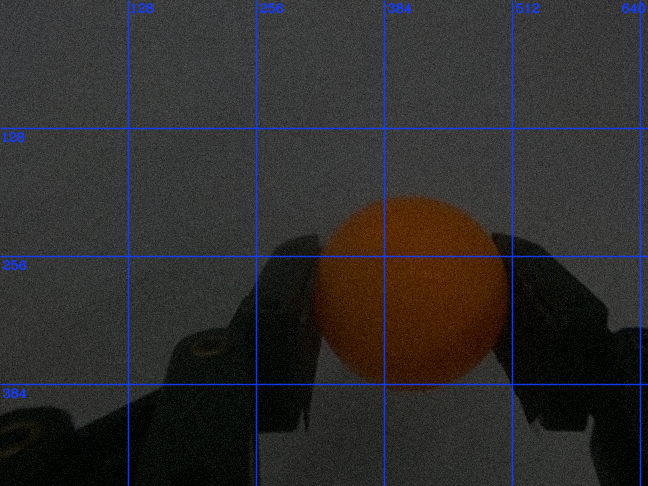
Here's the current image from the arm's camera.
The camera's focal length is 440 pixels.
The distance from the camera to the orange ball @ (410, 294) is 6.9 cm.
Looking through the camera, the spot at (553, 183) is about 21.6 cm away.
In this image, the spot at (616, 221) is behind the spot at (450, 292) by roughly 14.1 cm.
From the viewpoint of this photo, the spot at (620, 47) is 28.5 cm away.
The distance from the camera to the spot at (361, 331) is 7.5 cm.
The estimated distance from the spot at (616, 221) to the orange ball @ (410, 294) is 19.6 cm.
